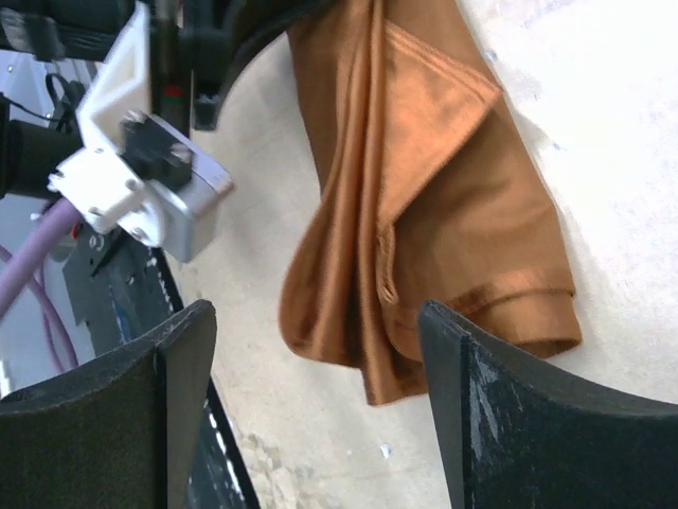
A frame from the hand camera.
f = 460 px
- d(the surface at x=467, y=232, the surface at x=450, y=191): 2 cm.
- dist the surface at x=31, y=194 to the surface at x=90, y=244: 6 cm.
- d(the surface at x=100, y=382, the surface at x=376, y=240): 12 cm.
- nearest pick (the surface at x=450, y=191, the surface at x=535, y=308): The surface at x=535, y=308.
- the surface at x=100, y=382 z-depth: 8 cm.
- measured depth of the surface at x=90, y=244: 39 cm.
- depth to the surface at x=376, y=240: 18 cm.
